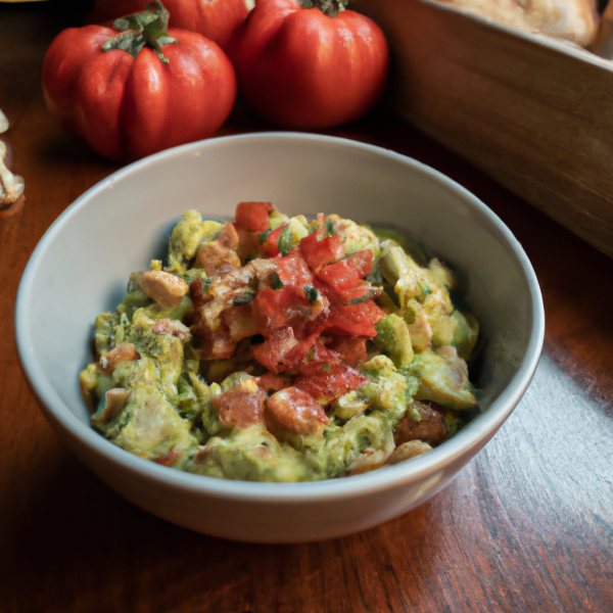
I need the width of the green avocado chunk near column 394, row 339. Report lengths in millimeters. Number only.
10
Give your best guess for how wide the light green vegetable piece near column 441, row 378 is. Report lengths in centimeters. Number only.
1.7
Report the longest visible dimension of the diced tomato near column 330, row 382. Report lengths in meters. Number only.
0.022
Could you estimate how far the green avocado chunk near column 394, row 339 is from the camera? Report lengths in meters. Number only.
0.248
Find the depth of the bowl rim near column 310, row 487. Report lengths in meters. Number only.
0.185
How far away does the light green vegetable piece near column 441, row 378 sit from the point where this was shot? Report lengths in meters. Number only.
0.244
